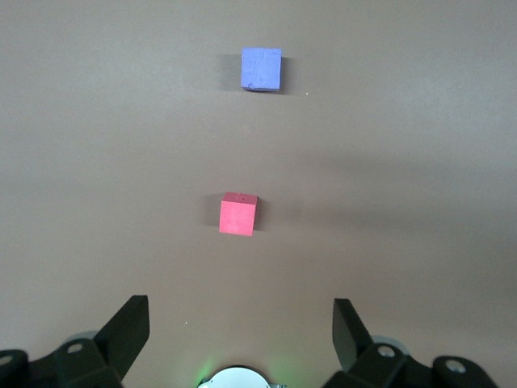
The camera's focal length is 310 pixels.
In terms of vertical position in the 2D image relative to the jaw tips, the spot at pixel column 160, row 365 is further down.
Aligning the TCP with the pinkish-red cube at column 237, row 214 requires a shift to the left.
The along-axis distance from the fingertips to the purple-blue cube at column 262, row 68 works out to 34.3cm.
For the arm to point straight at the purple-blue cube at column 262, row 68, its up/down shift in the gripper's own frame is 23.4cm up.
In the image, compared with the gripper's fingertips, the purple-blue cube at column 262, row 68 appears higher.
